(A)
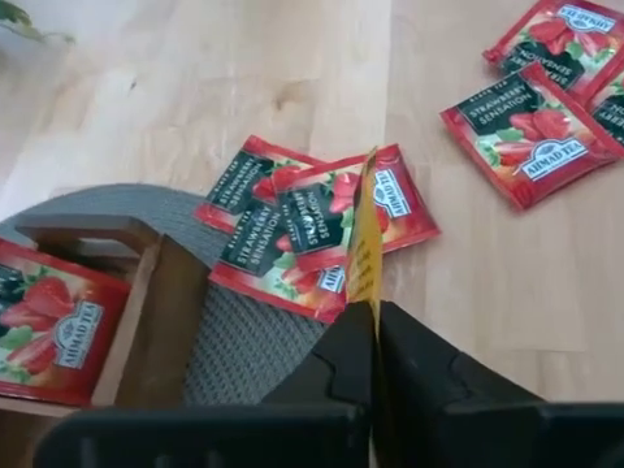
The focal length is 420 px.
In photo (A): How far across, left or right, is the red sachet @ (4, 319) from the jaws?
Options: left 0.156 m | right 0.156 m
left 0.156 m

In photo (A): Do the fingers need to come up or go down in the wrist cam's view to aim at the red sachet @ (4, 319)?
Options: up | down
down

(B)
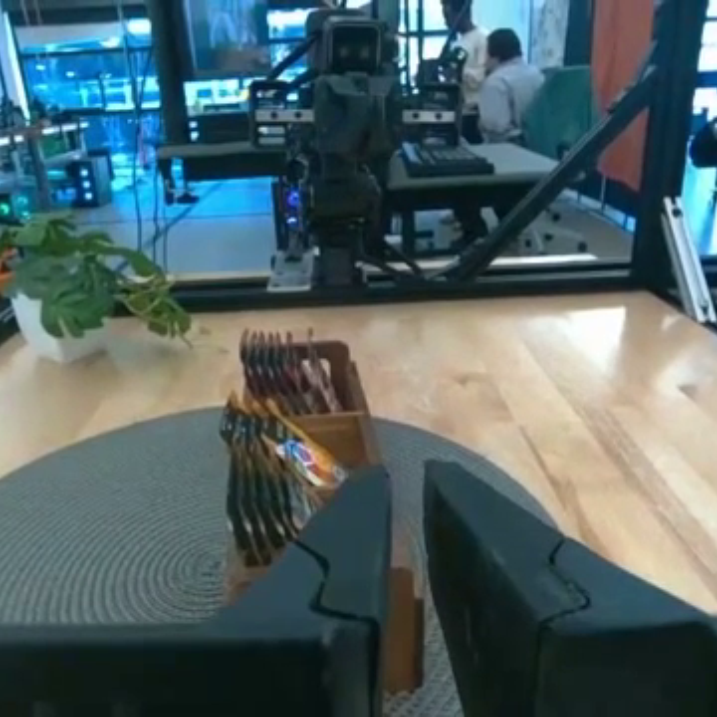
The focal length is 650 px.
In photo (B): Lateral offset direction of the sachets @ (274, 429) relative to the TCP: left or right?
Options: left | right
left

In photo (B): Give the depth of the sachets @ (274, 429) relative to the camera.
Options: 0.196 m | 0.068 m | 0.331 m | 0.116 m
0.331 m

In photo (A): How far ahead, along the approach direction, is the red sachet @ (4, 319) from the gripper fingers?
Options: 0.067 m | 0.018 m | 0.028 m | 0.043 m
0.067 m

